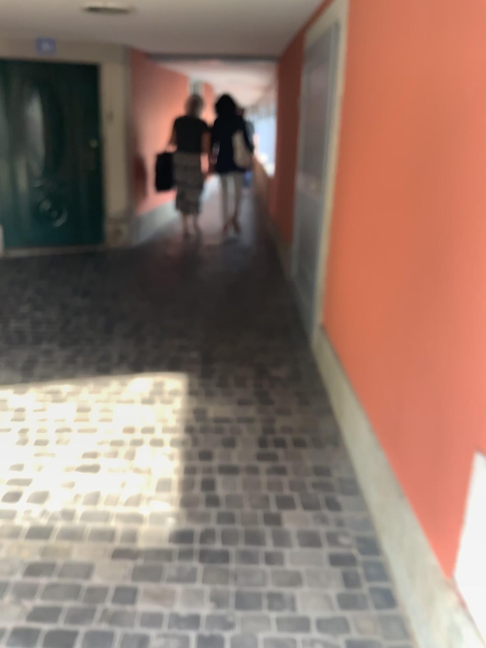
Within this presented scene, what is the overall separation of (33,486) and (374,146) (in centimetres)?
197

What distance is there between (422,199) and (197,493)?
1383mm

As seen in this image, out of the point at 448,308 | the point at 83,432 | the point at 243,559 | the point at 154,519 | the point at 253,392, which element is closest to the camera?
the point at 448,308

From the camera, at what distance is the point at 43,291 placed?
4496mm

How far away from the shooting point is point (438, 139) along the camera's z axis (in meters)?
1.61

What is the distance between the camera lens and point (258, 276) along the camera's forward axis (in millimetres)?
4996

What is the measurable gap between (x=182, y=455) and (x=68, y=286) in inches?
104

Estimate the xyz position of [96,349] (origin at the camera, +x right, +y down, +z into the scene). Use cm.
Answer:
(-91, 20, 346)

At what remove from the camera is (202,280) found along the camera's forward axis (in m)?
4.81

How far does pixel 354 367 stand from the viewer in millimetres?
2602

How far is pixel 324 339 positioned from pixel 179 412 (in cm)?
102

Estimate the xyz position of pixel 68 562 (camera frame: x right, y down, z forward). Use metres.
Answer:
(-0.58, 0.82, 1.85)

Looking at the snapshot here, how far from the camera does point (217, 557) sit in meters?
1.89

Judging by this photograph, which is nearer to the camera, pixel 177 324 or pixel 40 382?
pixel 40 382

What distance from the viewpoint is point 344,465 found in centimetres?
240

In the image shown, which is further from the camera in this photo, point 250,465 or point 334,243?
point 334,243

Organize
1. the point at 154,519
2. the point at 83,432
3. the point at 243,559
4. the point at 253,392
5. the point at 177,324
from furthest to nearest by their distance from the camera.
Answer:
the point at 177,324, the point at 253,392, the point at 83,432, the point at 154,519, the point at 243,559

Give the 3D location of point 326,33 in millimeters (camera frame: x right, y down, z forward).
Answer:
(525, -1762, 3426)

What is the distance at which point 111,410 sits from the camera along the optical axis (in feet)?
9.11

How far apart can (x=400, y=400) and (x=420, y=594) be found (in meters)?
0.61

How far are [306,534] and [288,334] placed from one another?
191 cm

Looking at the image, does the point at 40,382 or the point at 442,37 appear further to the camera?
the point at 40,382

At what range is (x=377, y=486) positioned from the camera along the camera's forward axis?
209 cm
